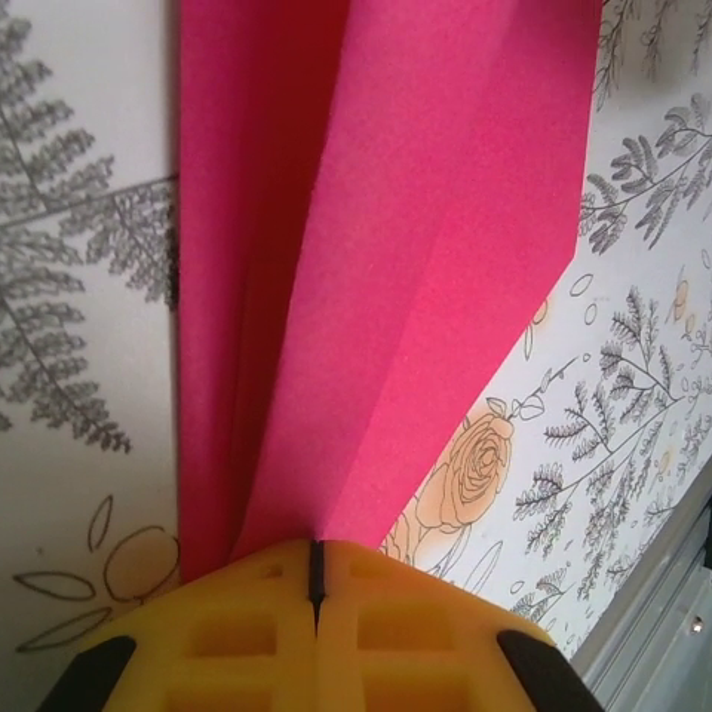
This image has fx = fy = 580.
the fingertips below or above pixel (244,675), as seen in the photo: above
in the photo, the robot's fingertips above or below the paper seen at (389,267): below
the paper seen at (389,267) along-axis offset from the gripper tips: 1.3 cm
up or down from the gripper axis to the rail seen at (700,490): down
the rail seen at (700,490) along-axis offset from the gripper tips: 15.0 cm
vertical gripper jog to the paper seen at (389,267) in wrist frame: 4.6 cm up
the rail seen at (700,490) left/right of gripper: right
